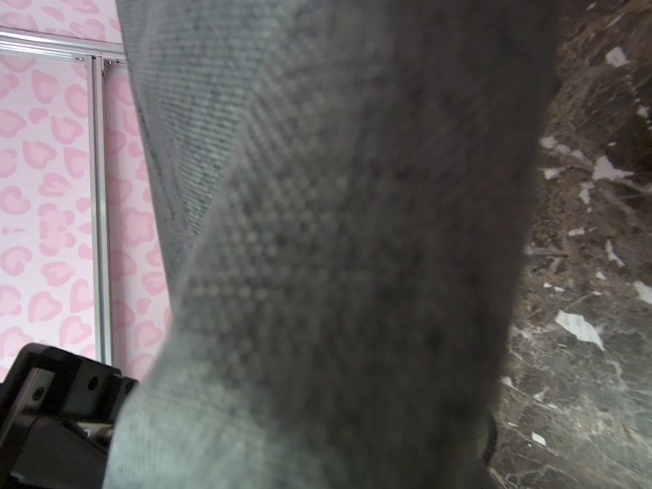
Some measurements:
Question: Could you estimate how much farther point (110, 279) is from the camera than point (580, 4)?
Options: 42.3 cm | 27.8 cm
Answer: 42.3 cm

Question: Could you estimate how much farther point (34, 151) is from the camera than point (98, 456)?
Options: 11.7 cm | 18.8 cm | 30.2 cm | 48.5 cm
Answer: 48.5 cm

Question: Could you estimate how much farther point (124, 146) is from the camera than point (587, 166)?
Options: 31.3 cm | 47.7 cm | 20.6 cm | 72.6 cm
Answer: 47.7 cm

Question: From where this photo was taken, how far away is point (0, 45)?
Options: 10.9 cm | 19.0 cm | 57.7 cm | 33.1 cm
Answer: 57.7 cm

